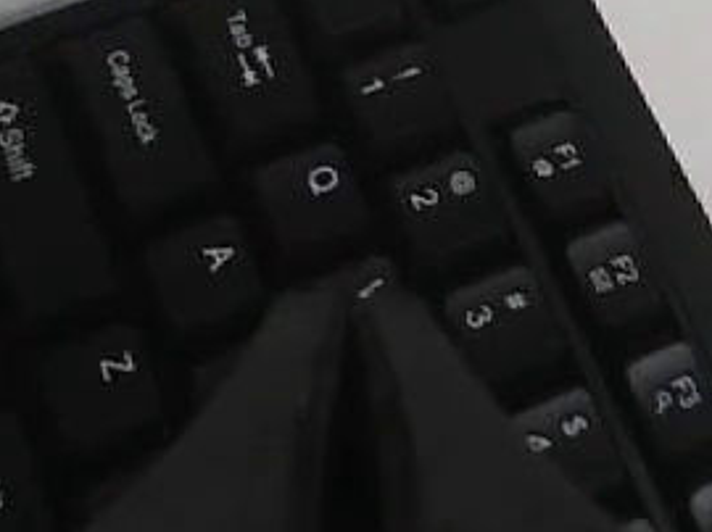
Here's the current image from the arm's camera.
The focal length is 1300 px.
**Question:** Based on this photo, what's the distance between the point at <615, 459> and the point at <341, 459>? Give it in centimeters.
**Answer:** 10.3

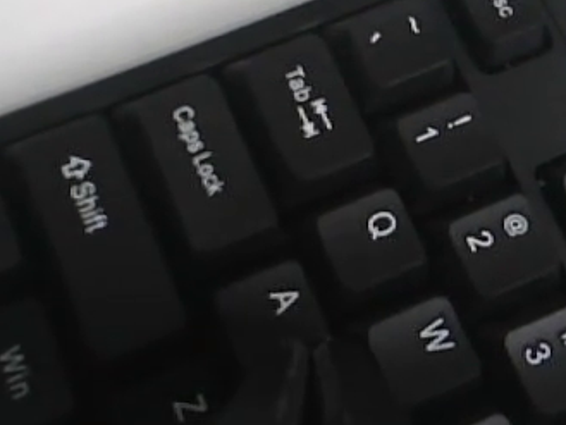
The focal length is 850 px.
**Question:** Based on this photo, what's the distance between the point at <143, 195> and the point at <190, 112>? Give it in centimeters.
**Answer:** 1.6

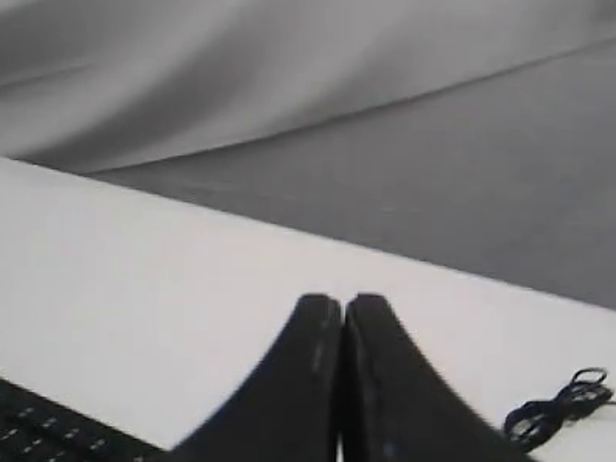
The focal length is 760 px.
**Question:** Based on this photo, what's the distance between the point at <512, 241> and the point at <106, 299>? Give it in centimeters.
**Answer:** 67.4

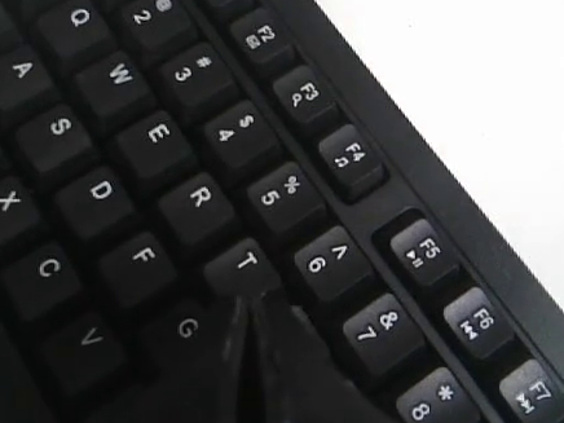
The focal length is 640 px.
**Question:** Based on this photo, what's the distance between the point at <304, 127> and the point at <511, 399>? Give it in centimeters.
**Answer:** 7.6

